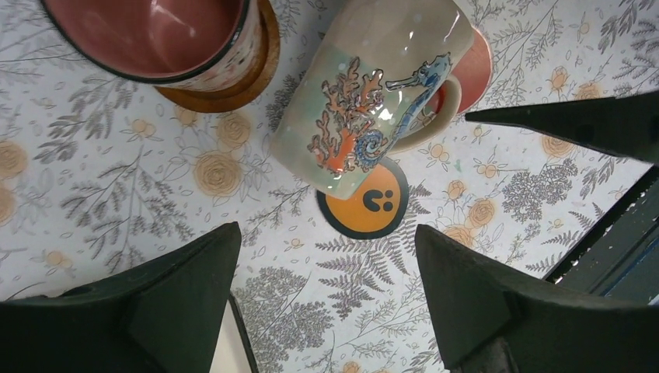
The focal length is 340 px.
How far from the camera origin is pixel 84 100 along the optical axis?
0.847ft

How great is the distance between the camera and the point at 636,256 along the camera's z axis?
0.376m

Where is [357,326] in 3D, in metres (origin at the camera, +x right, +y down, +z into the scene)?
(0.028, 0.142, 0.346)

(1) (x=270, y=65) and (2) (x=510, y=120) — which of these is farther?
(1) (x=270, y=65)

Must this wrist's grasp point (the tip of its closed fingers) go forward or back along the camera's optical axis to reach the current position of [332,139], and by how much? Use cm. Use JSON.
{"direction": "forward", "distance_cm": 6.5}

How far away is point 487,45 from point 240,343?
361 millimetres

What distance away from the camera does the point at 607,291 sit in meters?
0.377

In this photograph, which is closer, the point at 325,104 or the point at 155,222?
the point at 325,104

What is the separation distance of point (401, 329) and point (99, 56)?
343 mm

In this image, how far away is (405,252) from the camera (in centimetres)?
33.2

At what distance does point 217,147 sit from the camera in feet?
0.923

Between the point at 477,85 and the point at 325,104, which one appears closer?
the point at 325,104

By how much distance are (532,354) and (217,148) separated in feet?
0.869

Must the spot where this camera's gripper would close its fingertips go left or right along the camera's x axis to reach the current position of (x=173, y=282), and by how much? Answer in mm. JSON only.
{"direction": "left", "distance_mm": 39}

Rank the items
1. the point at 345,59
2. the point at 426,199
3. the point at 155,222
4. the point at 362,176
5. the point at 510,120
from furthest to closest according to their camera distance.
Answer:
the point at 426,199 → the point at 155,222 → the point at 362,176 → the point at 345,59 → the point at 510,120

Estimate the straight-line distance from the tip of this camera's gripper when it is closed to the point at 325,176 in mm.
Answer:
78

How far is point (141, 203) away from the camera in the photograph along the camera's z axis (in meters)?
0.284

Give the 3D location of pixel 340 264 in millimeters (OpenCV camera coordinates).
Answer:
(9, 72, 325)

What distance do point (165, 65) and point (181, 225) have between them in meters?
0.133

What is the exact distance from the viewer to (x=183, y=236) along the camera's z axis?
296 millimetres

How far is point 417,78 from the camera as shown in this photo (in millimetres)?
207

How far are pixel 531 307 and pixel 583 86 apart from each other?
34.6 centimetres

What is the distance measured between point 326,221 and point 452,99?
15.6cm

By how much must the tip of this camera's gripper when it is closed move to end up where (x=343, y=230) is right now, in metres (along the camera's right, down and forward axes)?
(0.013, 0.019, 0.167)

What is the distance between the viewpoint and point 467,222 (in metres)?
0.334

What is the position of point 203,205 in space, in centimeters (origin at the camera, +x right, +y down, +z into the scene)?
(-11.1, 1.3, 29.2)

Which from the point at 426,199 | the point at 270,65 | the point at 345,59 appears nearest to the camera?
the point at 345,59
